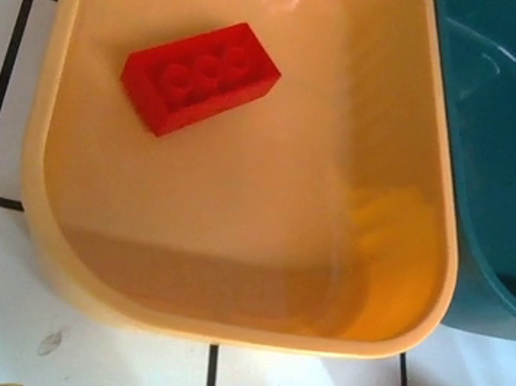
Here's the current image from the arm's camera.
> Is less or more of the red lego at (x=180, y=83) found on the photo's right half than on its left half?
Less
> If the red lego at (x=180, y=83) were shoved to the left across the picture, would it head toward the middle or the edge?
The edge
